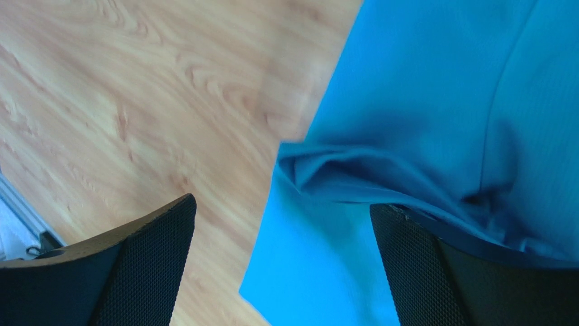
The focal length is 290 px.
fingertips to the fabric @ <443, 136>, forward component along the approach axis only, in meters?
approx. 0.008 m
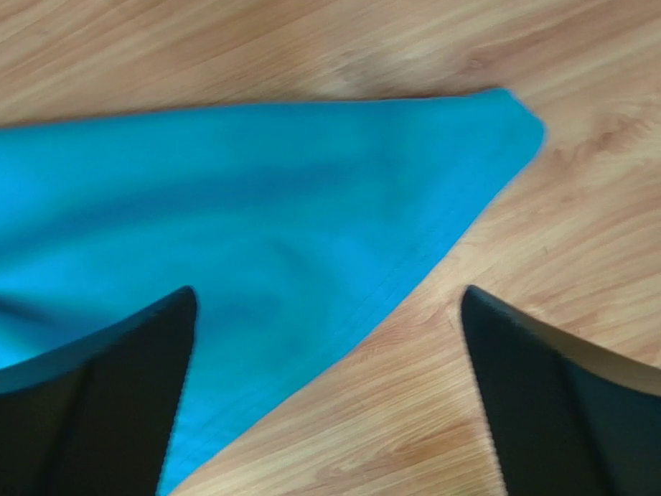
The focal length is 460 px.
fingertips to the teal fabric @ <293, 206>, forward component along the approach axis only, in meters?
approx. 0.060 m
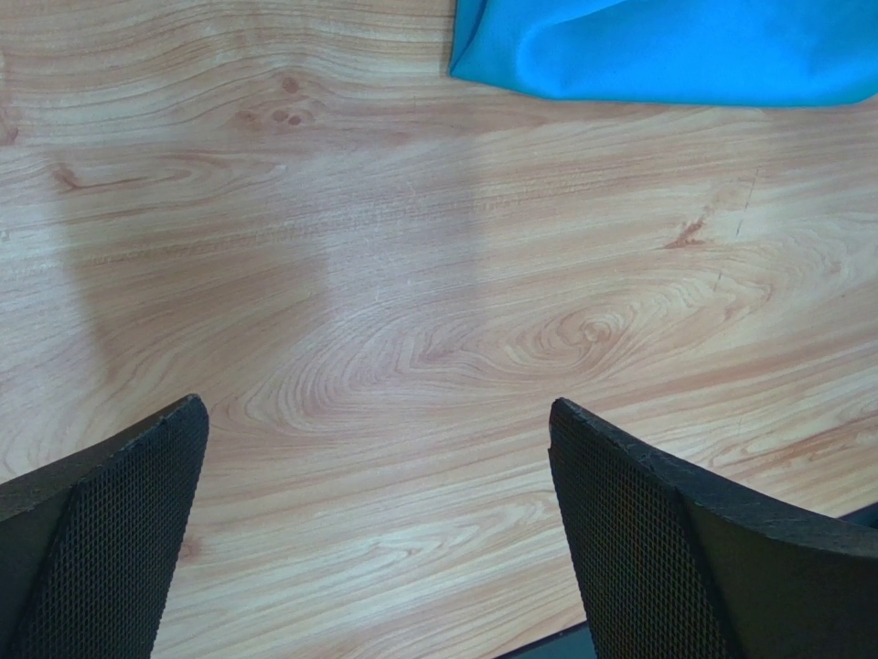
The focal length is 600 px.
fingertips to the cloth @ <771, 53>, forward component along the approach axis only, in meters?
approx. 0.162 m
